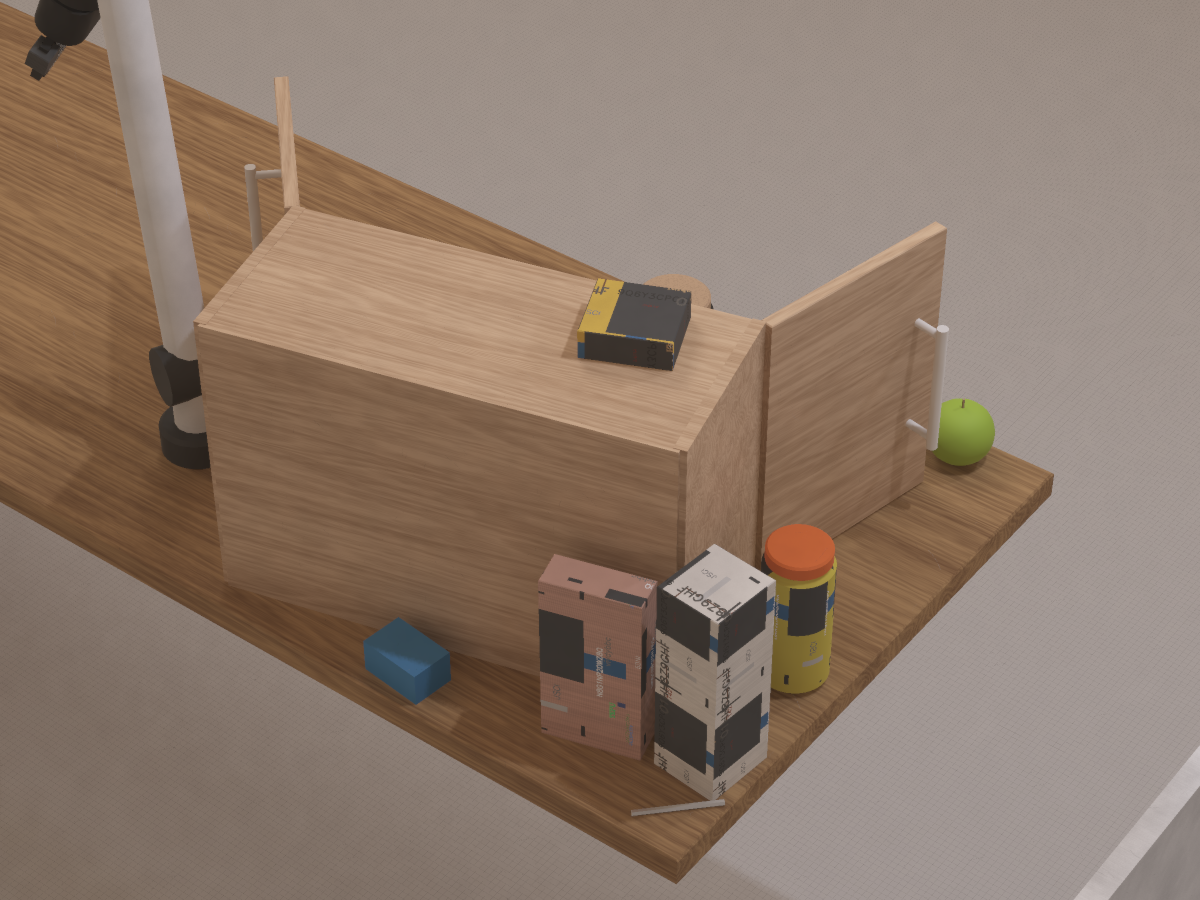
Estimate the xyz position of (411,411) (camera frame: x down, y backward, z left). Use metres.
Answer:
(-0.032, -2.335, 0.157)

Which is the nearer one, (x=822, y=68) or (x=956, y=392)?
(x=956, y=392)

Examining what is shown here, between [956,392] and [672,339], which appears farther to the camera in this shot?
[956,392]

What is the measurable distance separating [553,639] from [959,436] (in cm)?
51.7

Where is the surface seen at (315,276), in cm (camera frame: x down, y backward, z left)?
(-15.0, -242.6, 24.6)

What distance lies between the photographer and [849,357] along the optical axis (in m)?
2.48

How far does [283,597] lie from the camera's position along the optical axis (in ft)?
8.35

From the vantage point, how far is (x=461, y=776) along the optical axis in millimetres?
3520

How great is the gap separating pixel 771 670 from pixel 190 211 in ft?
3.07

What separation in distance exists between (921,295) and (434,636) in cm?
52.9

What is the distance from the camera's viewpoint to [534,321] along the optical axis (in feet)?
7.80

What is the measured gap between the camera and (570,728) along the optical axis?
7.885 ft

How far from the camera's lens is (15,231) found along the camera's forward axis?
298.9 centimetres

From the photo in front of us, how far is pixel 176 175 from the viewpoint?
2541 mm

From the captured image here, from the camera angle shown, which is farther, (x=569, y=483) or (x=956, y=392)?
(x=956, y=392)

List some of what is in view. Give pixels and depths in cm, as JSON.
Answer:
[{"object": "block", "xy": [407, 660], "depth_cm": 244.2}]

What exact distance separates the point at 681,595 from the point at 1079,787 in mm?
1394

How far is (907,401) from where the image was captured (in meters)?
2.58
